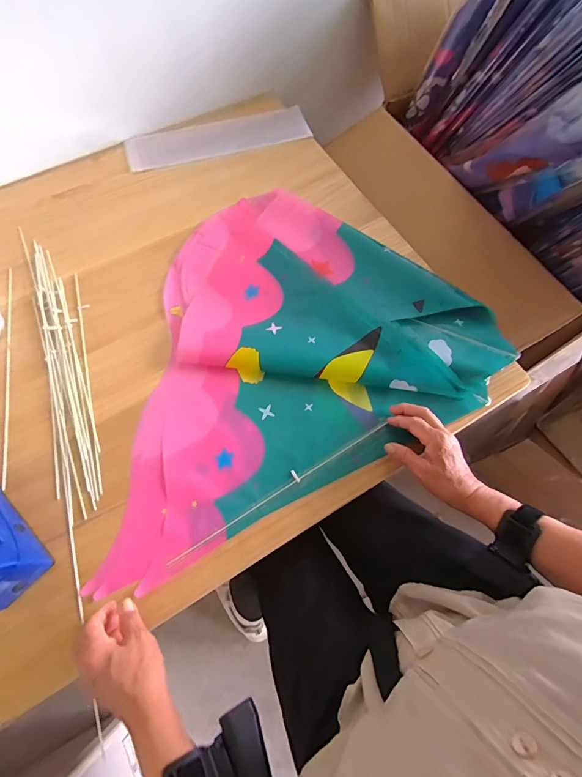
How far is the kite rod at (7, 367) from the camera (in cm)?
56.0
